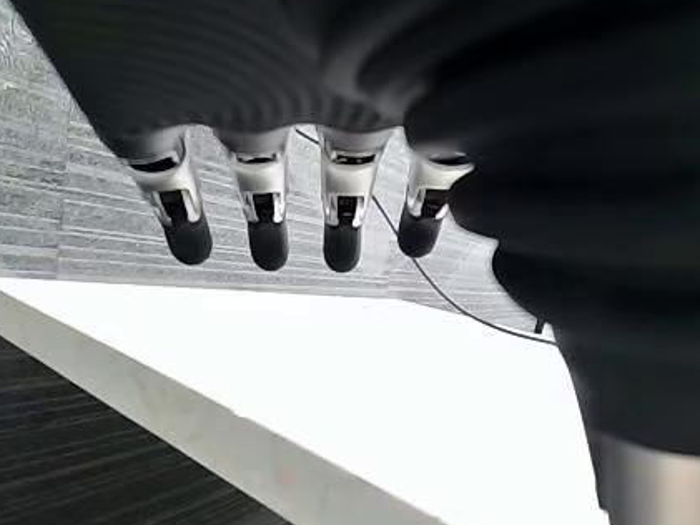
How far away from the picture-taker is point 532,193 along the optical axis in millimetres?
66

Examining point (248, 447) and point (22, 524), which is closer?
point (248, 447)

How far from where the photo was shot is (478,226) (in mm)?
75

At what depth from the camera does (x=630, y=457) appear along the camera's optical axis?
0.072 m

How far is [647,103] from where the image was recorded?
0.179 feet

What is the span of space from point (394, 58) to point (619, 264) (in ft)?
0.121

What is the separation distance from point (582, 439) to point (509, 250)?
0.237m

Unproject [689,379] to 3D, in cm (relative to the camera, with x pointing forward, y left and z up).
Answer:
(6.1, -4.0, -1.4)

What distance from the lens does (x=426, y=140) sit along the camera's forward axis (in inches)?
2.95

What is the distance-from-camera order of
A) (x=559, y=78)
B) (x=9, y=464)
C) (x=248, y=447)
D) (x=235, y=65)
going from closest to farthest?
(x=559, y=78) < (x=235, y=65) < (x=248, y=447) < (x=9, y=464)

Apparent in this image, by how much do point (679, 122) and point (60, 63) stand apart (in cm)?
7.9

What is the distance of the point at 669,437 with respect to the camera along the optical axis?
0.066 m

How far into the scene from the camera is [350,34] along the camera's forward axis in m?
0.067

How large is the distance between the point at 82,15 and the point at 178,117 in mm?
28

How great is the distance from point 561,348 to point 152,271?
2.205 ft

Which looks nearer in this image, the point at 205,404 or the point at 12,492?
the point at 205,404

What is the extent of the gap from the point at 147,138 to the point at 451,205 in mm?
65

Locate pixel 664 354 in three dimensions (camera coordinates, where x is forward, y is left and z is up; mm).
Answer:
(61, -37, -11)

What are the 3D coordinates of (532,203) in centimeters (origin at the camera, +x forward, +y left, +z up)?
(6.6, -2.3, 0.7)

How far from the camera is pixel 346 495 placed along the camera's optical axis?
0.609 feet

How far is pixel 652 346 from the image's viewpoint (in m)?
0.062

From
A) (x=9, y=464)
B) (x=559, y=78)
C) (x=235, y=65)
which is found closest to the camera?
(x=559, y=78)
